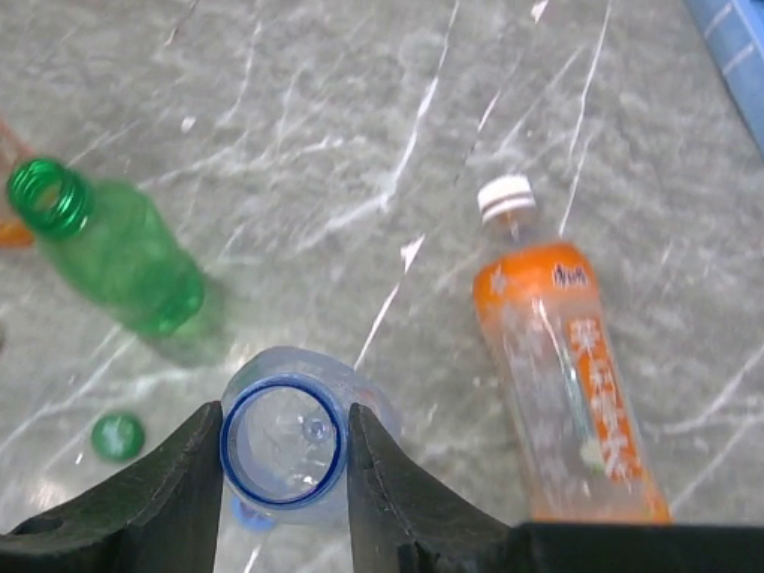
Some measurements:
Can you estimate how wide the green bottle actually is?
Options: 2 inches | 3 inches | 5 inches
2 inches

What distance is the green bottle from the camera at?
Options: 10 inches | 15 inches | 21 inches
10 inches

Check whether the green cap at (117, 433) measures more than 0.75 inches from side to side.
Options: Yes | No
Yes

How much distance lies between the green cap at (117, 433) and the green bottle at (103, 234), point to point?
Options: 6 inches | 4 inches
6 inches

